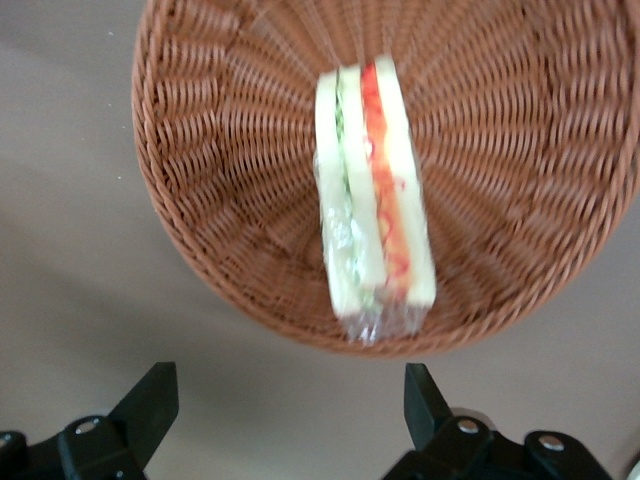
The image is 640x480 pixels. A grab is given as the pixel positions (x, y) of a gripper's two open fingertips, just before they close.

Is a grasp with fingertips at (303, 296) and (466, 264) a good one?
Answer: Yes

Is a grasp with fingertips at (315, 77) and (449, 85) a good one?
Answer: No

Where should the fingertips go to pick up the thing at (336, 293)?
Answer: [[301, 248], [452, 255]]

